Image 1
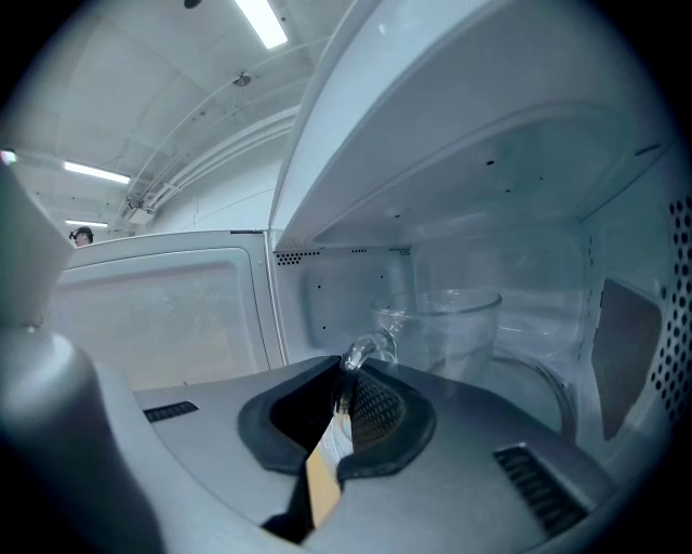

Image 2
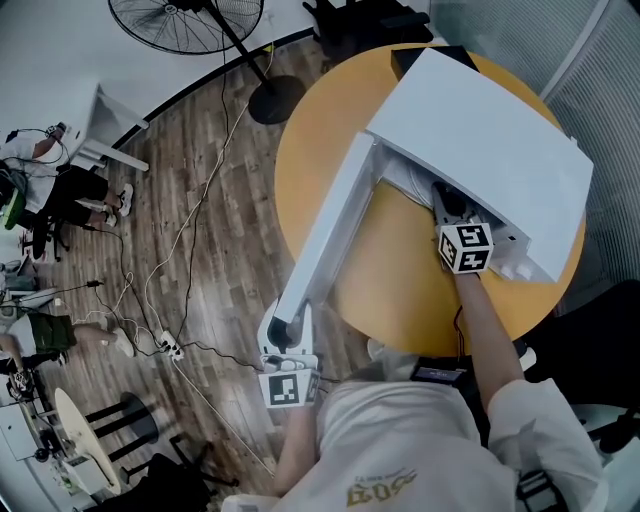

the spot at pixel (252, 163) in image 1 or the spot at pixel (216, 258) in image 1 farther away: The spot at pixel (252, 163) in image 1
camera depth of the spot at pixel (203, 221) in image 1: 2.23 metres
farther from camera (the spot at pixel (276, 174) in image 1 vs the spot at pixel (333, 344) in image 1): The spot at pixel (276, 174) in image 1
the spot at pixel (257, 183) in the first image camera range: 2.01 metres
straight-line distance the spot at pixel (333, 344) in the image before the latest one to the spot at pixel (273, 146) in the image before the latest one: 2.81 metres
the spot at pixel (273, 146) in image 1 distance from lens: 1.95 metres
